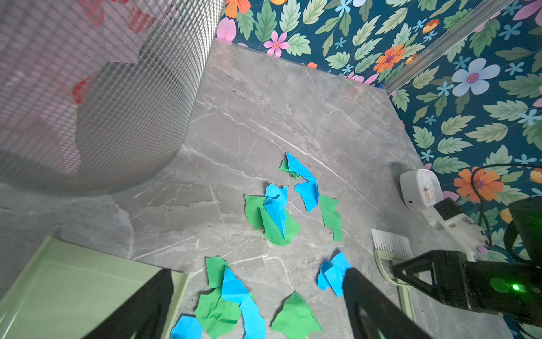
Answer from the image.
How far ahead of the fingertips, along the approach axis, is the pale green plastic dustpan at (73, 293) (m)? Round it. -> 0.05 meters forward.
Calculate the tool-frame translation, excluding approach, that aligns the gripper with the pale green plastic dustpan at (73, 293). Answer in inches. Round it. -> You'd move 6 inches left and 3 inches down.
